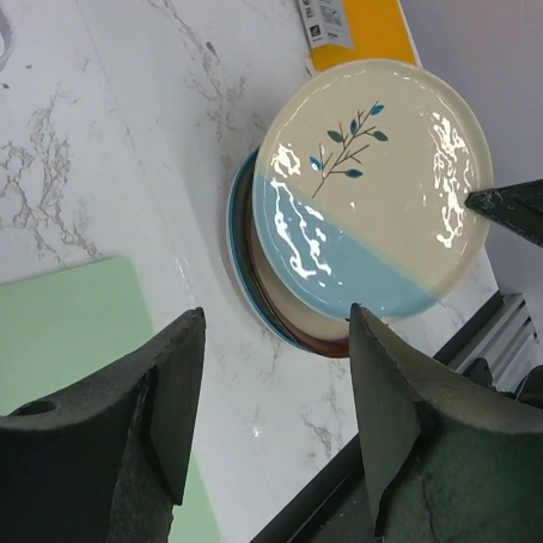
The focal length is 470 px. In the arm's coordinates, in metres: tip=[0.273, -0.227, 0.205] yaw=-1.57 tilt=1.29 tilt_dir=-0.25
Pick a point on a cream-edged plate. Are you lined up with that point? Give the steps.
Cream-edged plate: pixel (373, 157)
Spot straight below the gripper: (75, 366)
Gap right in the image ≈ 0.171 m
Gap up in the image ≈ 0.165 m
Image right, in the arm's axes = (cos(yaw), sin(yaw)) = (cos(-1.57), sin(-1.57)) = (0.001, -1.000)
Image up, in the arm's axes = (-sin(yaw), cos(yaw)) = (1.000, 0.001)
Move = gap right · image right + gap up · image up = 0.171 · (0.001, -1.000) + 0.165 · (1.000, 0.001) = (0.165, -0.171) m
Goal = tip + move = (0.273, -0.227) + (0.165, -0.171) = (0.438, -0.398) m
Length of the move = √(0.165² + (-0.171)²) = 0.238 m
Lined up (within 0.02 m)? 0.238 ≥ 0.02, so no
